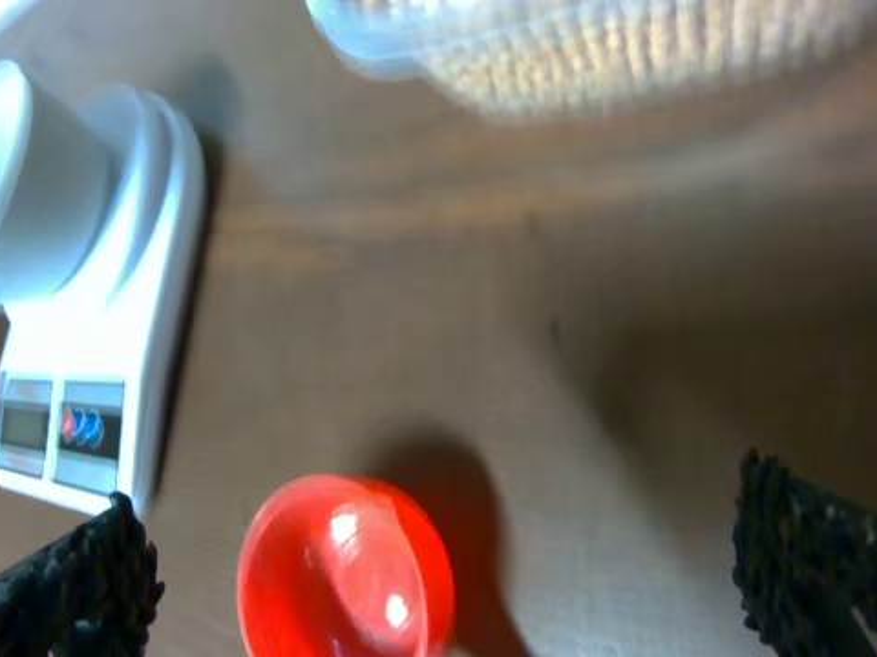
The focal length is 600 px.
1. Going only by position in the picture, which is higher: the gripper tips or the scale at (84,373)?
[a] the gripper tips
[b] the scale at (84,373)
b
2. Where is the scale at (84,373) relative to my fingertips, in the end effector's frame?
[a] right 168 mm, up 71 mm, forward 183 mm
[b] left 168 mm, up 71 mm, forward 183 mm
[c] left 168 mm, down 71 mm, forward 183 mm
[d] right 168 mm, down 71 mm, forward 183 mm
c
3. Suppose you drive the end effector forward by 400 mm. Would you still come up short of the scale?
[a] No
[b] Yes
a
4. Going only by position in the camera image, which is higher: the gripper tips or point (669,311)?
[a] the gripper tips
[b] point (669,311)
b
